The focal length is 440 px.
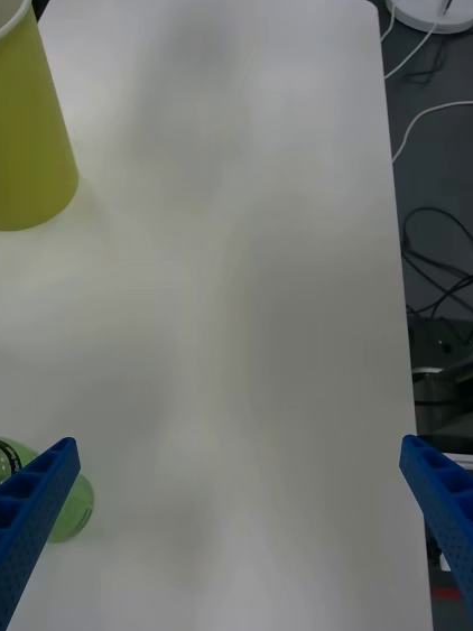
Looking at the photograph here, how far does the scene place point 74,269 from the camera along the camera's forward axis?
540mm

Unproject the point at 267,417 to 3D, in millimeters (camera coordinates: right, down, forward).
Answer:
(32, 106, 456)

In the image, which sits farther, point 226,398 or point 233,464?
point 226,398

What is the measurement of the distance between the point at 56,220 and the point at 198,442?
0.35 metres

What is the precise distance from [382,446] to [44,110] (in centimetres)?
50.5

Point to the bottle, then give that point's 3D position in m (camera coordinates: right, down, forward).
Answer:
[3,463], at (-0.143, 0.091, 0.269)

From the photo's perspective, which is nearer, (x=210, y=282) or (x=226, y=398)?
(x=226, y=398)

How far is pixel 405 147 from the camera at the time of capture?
177.7 centimetres

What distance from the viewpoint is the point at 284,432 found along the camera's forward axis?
0.45 meters

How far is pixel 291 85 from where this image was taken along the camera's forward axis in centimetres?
72.2

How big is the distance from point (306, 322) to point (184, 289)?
15.0 cm

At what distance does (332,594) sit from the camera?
1.250 feet

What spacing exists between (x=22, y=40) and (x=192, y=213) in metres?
0.25

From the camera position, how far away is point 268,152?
64.6cm

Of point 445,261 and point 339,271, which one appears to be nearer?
point 339,271

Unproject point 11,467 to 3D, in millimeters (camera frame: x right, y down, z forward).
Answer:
(-139, 95, 271)

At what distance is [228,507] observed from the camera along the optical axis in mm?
413

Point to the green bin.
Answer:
(15, 131)

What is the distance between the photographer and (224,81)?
0.72 meters
